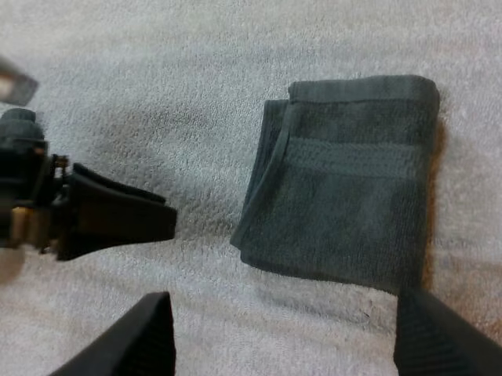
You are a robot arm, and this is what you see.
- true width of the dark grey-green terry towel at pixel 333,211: 13.9 centimeters
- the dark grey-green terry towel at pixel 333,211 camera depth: 35.2 centimeters
